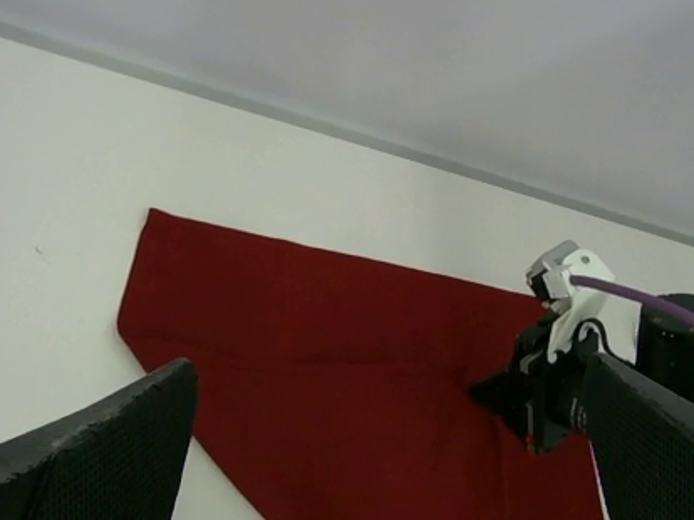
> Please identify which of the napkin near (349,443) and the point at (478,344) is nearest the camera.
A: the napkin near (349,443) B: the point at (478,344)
A
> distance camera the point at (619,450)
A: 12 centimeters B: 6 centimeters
A
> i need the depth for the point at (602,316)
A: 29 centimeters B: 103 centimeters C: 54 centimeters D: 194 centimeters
C
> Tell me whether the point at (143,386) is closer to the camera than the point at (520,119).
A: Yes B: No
A
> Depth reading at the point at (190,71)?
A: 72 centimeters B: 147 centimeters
A
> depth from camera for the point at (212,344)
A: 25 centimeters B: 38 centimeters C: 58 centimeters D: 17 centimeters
C
